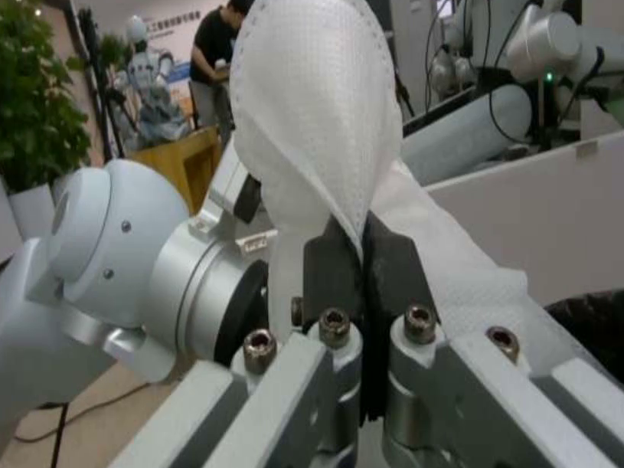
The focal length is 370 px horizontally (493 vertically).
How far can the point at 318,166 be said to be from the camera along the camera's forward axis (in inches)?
5.32

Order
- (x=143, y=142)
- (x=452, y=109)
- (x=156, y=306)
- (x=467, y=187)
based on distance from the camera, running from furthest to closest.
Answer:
(x=143, y=142) > (x=452, y=109) > (x=467, y=187) > (x=156, y=306)

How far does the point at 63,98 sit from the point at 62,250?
3.906 m

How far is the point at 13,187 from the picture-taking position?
9.817 feet

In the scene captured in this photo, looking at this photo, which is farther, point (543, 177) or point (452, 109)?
point (452, 109)

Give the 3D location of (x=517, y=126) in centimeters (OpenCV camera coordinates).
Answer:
(61.8, -24.3, 110.1)

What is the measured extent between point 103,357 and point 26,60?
3.713 metres

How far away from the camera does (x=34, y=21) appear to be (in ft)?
10.889

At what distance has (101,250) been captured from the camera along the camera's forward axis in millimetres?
245

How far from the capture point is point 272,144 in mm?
143

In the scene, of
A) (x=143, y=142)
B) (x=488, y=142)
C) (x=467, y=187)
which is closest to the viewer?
(x=467, y=187)

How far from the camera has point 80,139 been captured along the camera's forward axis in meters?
3.664

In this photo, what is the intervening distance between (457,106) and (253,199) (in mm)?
1166

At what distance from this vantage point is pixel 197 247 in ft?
0.827

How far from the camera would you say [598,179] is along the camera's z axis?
2.525 feet

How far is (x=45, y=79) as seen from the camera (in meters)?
3.253

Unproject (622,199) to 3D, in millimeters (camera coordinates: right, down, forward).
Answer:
(664, -55, 780)

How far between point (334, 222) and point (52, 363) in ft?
0.995

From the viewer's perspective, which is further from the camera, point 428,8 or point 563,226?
point 428,8

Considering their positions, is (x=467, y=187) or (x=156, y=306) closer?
(x=156, y=306)

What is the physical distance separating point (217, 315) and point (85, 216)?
0.326ft

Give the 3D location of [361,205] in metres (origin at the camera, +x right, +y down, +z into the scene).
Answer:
(0.018, -0.008, 0.131)

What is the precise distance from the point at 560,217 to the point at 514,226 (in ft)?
0.332
